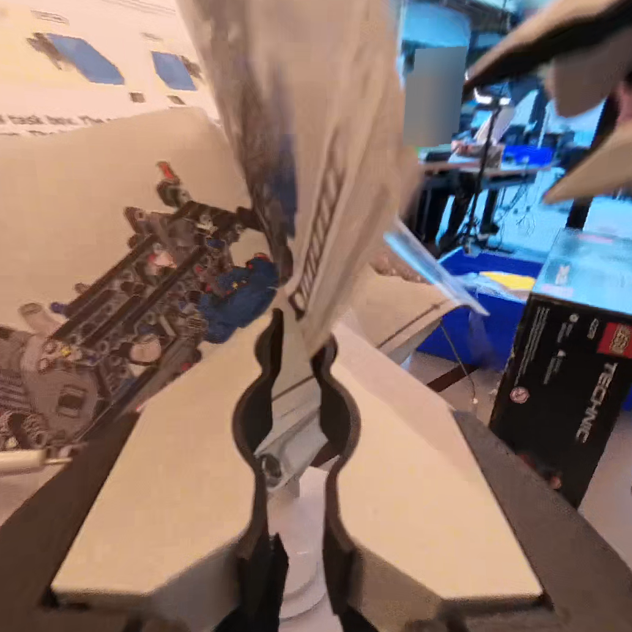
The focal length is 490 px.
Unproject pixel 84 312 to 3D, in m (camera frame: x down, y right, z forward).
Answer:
(0.000, -0.071, 0.148)

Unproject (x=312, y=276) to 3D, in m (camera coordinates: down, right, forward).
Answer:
(-0.008, -0.001, 0.115)

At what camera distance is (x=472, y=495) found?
0.076 meters

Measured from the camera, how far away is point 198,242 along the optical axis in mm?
184

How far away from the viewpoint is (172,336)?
0.162 m

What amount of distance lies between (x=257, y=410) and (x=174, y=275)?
0.289 ft

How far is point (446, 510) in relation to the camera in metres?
0.073

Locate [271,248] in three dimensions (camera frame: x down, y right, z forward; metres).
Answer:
(-0.016, -0.012, 0.127)

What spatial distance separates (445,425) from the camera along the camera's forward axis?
90mm

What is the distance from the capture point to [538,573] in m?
0.064

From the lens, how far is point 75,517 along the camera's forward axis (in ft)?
0.228

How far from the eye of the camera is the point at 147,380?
5.92 inches

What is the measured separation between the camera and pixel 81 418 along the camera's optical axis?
0.134 m
